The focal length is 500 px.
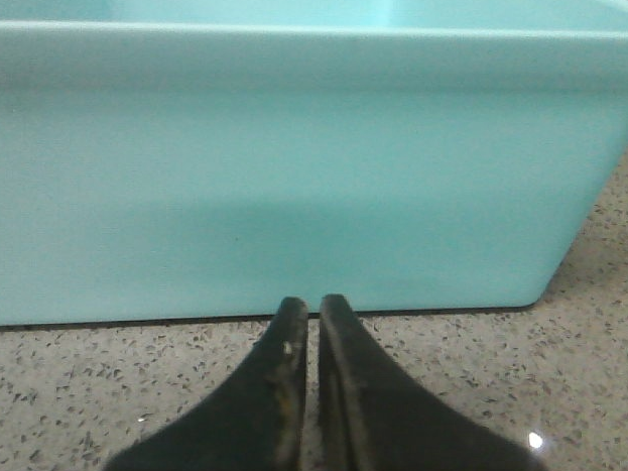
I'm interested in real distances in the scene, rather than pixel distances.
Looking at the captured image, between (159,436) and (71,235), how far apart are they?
10.2cm

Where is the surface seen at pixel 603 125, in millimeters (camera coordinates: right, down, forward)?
(79, -30, 137)

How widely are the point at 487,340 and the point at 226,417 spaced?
0.14m

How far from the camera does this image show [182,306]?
16.9 centimetres

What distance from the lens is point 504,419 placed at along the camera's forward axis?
15.4 centimetres

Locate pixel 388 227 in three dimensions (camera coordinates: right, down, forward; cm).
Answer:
(2.3, -0.3, 15.3)

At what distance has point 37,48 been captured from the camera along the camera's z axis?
0.11 meters

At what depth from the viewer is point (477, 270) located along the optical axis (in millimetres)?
169

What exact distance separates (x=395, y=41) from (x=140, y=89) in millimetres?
61

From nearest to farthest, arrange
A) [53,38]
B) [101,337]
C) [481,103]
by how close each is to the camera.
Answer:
[53,38] < [481,103] < [101,337]

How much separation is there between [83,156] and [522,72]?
0.11 m

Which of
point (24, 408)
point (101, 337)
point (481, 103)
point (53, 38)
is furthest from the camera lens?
point (101, 337)

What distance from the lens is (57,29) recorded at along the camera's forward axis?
0.351 ft

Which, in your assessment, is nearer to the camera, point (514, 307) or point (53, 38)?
point (53, 38)

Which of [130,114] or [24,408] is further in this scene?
[24,408]

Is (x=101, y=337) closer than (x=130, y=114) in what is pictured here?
No

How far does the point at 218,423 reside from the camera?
0.06 meters

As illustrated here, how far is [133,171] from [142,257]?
1.24 inches

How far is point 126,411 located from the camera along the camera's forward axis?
0.498 ft

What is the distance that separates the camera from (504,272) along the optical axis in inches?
6.75

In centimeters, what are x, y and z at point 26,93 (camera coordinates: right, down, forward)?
(-6.7, -3.3, 11.6)

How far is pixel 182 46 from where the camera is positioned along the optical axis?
0.365 ft

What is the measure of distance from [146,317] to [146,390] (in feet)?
0.08
